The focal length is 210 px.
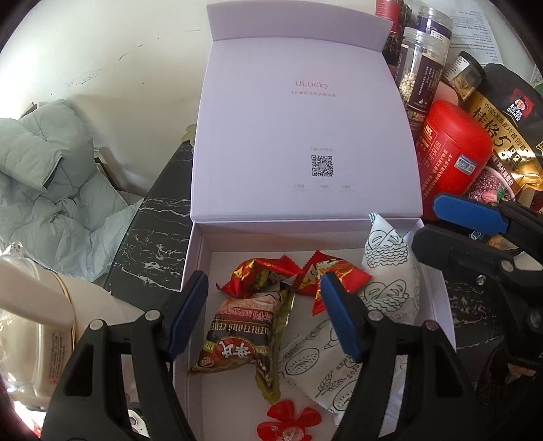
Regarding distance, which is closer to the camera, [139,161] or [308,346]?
[308,346]

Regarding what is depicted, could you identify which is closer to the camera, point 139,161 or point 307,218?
point 307,218

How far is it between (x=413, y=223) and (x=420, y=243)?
0.426ft

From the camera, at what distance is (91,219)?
1.645 feet

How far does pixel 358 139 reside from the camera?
0.173 m

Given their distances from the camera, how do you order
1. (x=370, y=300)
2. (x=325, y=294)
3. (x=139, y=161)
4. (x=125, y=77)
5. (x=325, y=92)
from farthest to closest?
(x=139, y=161), (x=125, y=77), (x=325, y=92), (x=370, y=300), (x=325, y=294)

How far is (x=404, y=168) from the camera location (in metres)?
0.172

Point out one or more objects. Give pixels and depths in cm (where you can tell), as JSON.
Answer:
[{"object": "black marble tabletop", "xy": [152, 237], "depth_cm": 23.1}, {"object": "white box", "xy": [200, 257], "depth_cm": 17.8}, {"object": "Quaker bag", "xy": [502, 125]}, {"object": "cereal packet", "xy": [244, 335], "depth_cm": 11.7}]

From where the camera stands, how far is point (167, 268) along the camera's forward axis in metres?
0.208

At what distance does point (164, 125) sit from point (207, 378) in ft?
1.791

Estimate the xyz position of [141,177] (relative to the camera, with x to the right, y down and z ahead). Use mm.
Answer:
(-446, -143, 649)

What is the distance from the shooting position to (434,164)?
0.182 m

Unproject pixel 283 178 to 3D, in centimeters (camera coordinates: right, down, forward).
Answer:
(1.5, -3.2, 17.2)

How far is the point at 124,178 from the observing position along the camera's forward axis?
66.2 centimetres

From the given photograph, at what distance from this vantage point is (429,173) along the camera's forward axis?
19.4 cm

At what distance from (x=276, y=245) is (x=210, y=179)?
0.089 meters

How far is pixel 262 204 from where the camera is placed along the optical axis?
0.171 m

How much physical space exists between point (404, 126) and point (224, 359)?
269 millimetres
